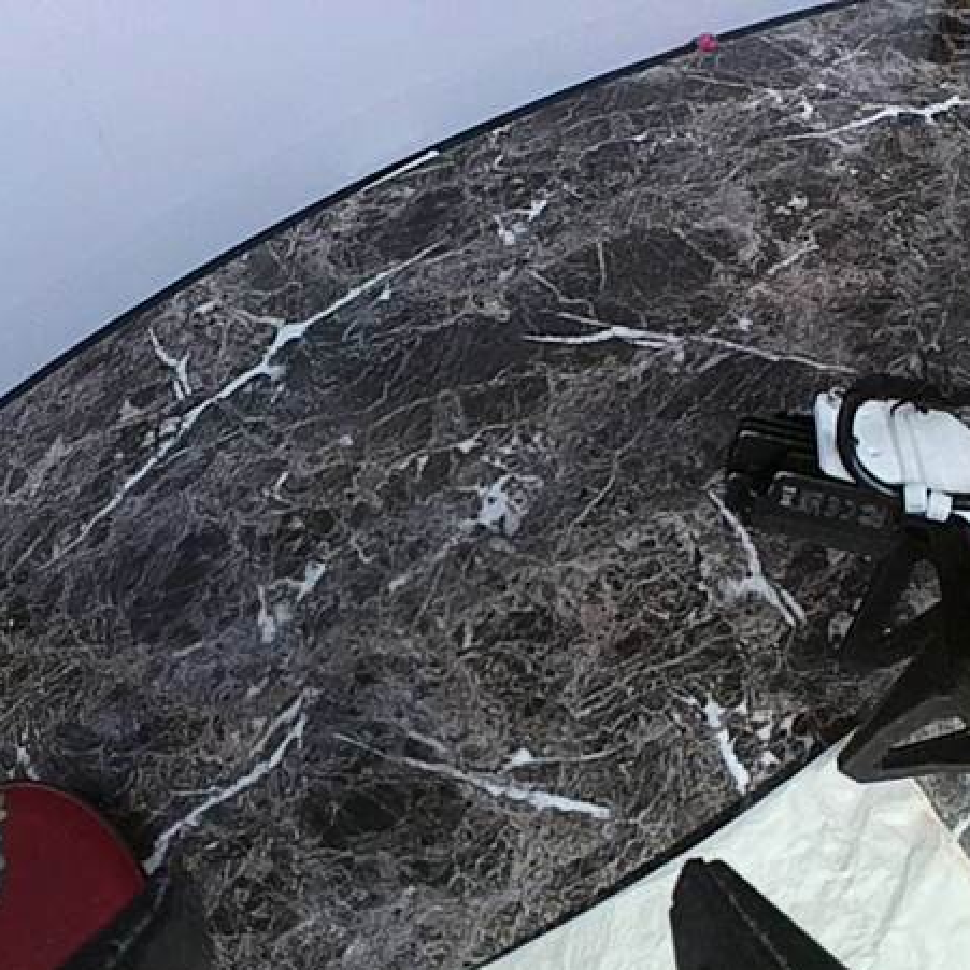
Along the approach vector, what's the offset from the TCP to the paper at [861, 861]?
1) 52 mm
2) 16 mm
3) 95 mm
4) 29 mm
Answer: 3) 95 mm
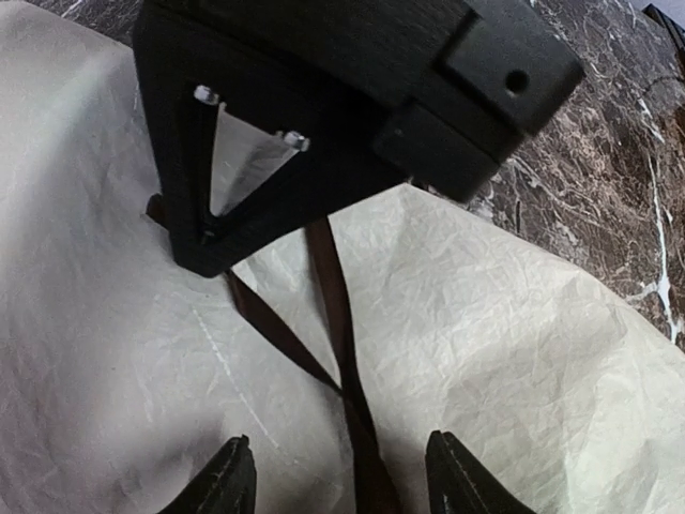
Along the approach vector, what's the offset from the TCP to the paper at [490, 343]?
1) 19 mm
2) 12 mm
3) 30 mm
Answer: 3) 30 mm
